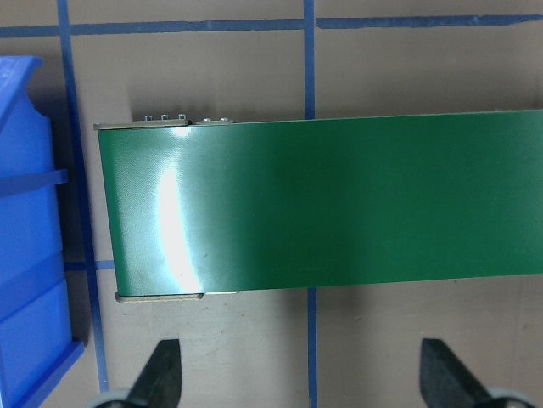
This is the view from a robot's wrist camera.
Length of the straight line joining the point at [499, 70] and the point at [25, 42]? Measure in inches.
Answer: Roughly 18.7 in in a straight line.
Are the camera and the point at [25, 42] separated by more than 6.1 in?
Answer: yes
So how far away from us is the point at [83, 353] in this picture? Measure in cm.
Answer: 44.2 cm or so.
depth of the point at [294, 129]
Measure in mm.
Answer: Roughly 337 mm from the viewpoint.
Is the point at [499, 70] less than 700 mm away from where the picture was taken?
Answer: yes
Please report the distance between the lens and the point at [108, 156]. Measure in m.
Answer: About 0.338 m from the camera.
